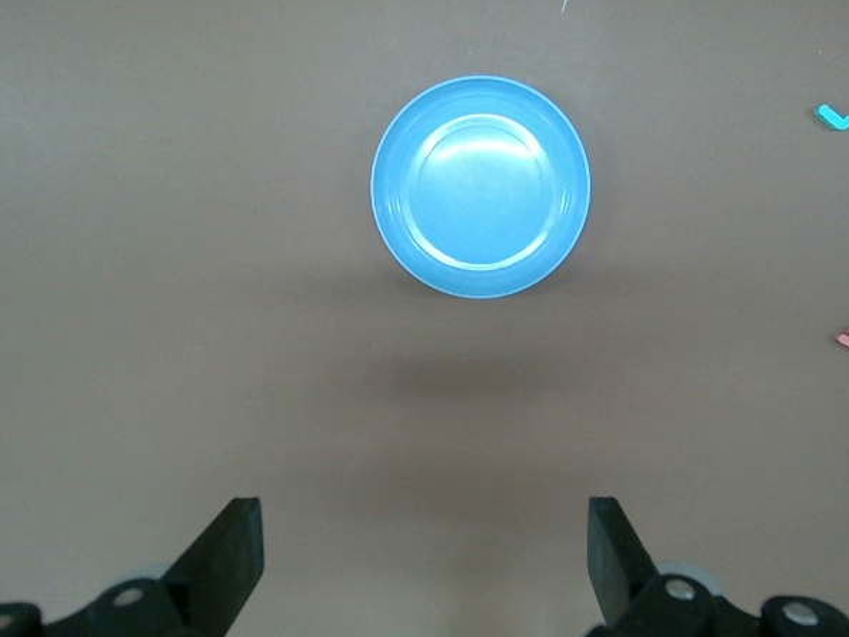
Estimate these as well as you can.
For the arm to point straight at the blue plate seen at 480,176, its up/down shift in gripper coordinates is 14.6cm up.
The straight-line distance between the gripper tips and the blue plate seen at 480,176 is 39.3cm.
